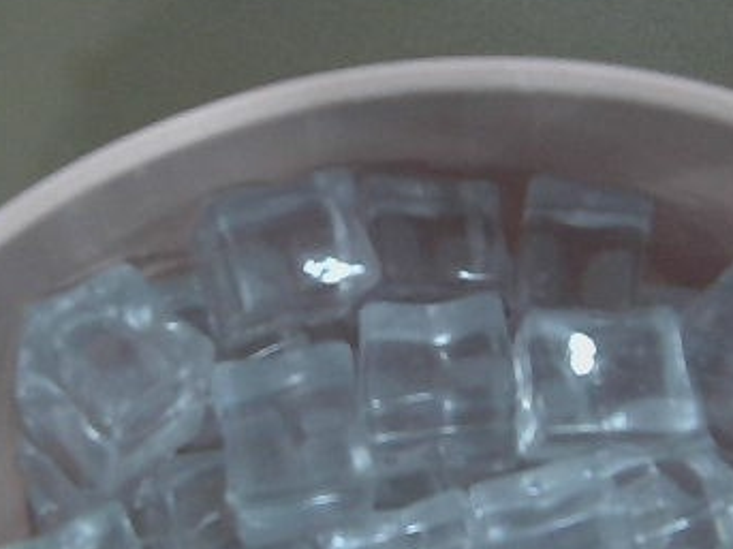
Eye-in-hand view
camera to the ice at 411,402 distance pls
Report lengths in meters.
approximately 0.158 m
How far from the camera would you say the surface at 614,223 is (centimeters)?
approximately 15.4 cm
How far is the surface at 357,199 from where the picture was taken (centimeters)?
approximately 15.6 cm
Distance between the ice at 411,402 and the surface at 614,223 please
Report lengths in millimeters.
approximately 43 mm
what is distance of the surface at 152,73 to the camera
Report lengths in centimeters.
approximately 20.9 cm
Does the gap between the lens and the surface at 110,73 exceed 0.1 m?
yep
